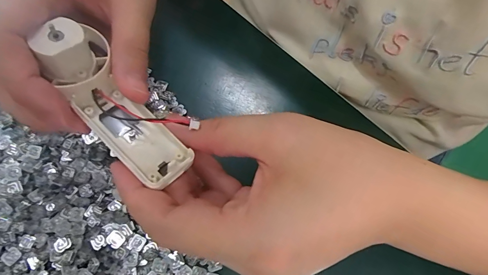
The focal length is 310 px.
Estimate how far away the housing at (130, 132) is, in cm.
14.1
